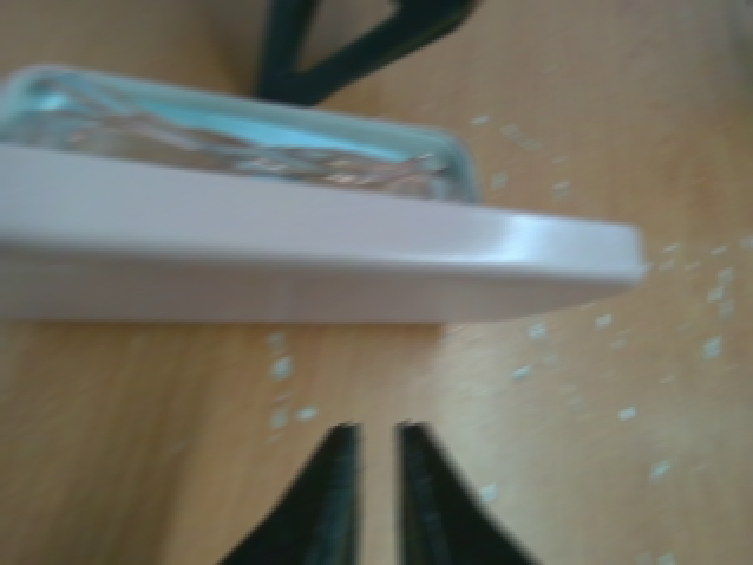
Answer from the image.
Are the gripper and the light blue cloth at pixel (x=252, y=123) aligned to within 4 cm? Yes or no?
no
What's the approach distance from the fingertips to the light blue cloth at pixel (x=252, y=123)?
The light blue cloth at pixel (x=252, y=123) is 10 cm ahead.
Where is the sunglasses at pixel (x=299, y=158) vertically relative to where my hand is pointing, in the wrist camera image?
A correction of 4 cm up.
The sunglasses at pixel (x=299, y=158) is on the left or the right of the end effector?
The sunglasses at pixel (x=299, y=158)? left.
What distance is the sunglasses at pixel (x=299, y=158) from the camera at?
About 17 cm.
